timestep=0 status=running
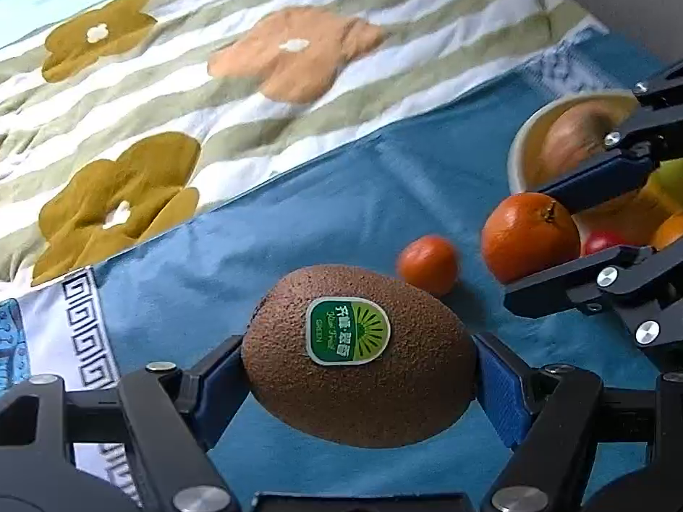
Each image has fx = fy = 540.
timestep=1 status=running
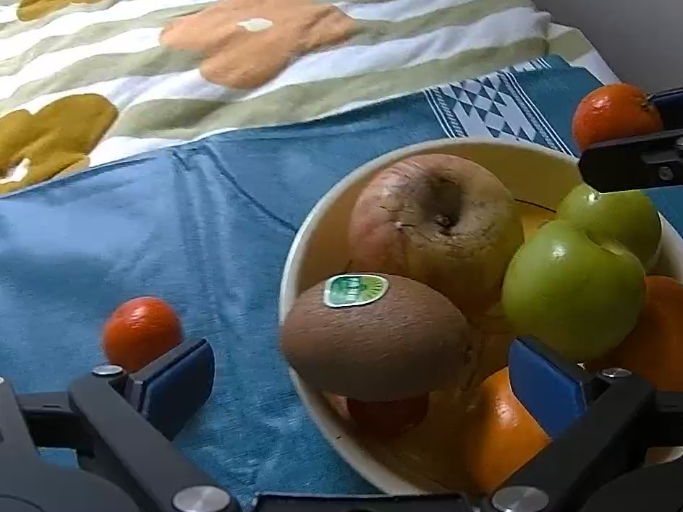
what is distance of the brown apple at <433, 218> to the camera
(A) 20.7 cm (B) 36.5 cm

(A) 20.7 cm

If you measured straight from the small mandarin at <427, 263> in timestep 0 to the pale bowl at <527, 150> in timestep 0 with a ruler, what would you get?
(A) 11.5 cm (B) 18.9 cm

(A) 11.5 cm

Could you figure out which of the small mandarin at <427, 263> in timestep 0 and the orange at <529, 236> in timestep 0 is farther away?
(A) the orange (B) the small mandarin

(B) the small mandarin

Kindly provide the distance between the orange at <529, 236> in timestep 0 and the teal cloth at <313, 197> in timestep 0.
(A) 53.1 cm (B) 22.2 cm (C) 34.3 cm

(B) 22.2 cm

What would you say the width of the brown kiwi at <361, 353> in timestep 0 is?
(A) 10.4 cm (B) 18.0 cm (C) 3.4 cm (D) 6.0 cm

(D) 6.0 cm

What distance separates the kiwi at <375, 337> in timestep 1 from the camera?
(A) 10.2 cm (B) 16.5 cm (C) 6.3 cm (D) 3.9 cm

(B) 16.5 cm

